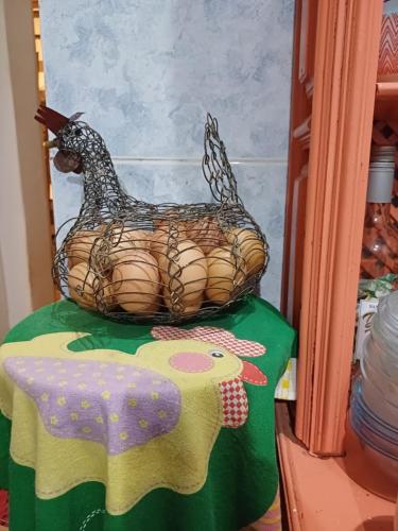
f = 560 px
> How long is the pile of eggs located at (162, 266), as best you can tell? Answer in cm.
18.6 centimetres
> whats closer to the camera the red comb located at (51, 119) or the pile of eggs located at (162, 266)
the pile of eggs
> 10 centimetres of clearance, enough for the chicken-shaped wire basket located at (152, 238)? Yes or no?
no
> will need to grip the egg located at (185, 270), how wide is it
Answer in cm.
4.2 centimetres
